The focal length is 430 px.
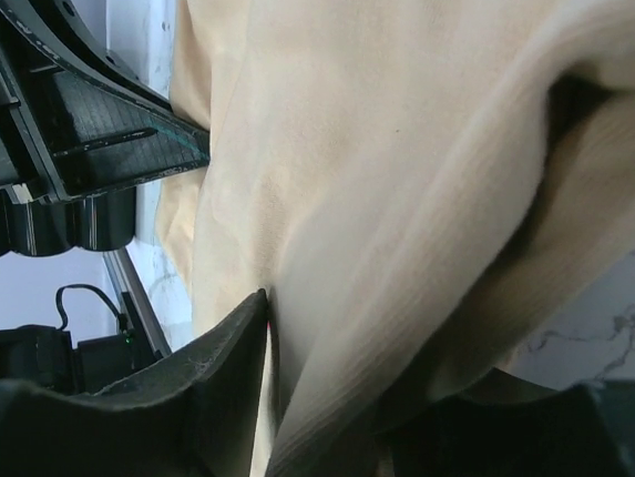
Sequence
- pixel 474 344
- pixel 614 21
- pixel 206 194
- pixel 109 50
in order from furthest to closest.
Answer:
1. pixel 109 50
2. pixel 206 194
3. pixel 474 344
4. pixel 614 21

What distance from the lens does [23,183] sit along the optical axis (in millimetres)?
207

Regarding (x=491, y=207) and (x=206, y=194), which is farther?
(x=206, y=194)

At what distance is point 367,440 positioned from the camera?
0.093m

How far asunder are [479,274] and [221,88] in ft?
0.492

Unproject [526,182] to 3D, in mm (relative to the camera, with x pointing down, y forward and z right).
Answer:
(-10, 77, 38)

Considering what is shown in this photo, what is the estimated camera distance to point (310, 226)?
5.27 inches

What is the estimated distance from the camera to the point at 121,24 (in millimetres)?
492

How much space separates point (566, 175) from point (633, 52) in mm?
21

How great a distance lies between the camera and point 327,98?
130mm

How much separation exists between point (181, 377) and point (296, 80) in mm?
100

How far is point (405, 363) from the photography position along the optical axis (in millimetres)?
84

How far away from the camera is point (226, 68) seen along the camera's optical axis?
0.608 ft

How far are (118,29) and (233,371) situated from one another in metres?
0.546

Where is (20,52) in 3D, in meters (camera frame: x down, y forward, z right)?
(-0.084, 0.199, -0.135)

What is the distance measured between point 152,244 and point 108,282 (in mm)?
316

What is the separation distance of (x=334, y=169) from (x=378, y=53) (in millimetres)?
34

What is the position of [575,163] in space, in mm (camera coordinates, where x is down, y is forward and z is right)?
(-13, 76, 46)

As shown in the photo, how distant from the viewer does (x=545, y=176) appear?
80 mm

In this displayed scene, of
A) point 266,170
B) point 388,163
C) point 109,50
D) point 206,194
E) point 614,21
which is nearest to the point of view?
point 614,21

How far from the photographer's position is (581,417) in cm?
3.5

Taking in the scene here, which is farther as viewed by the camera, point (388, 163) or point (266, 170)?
point (266, 170)

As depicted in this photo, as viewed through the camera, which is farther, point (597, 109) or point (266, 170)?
point (266, 170)
